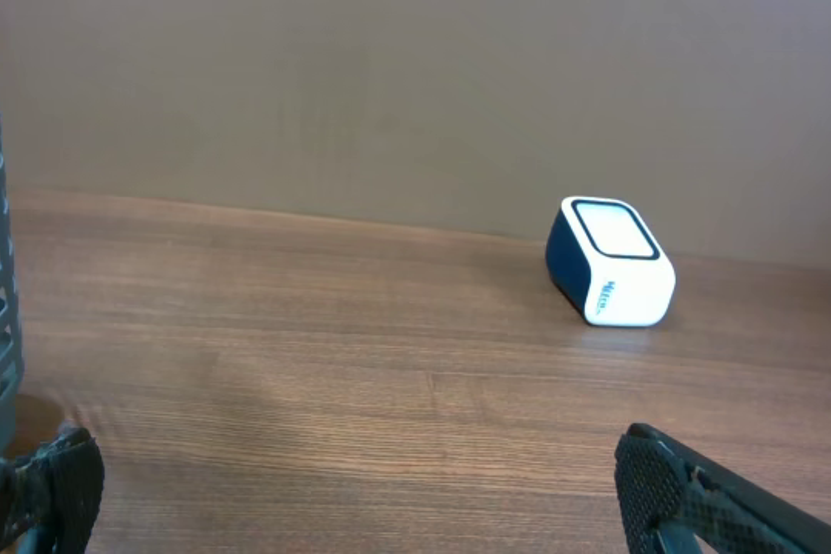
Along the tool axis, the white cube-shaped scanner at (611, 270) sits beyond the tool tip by 34cm.
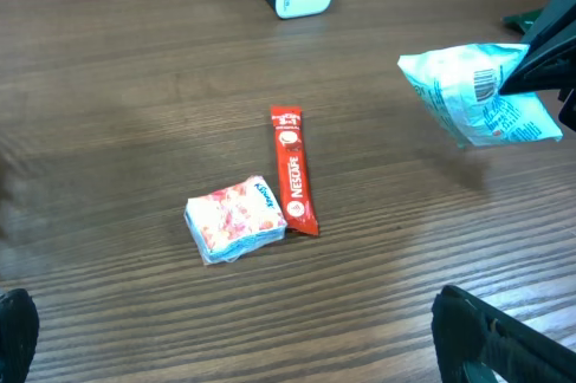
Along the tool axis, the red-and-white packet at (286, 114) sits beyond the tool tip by 32cm.
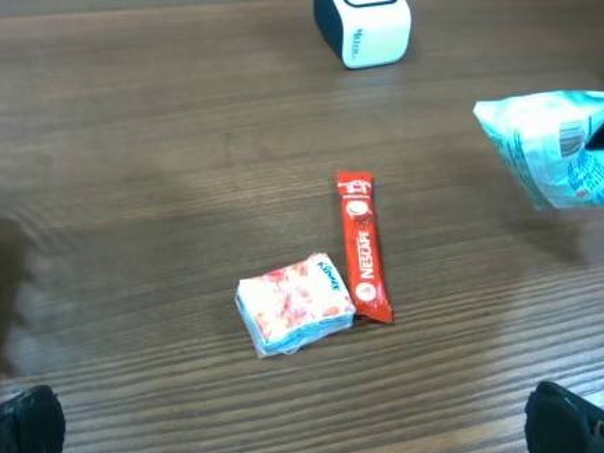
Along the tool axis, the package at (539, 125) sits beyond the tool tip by 22cm.
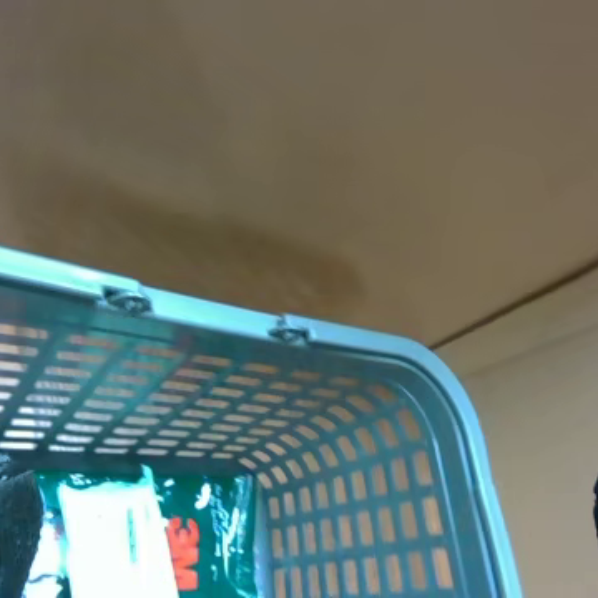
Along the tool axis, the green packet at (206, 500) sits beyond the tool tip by 29cm.
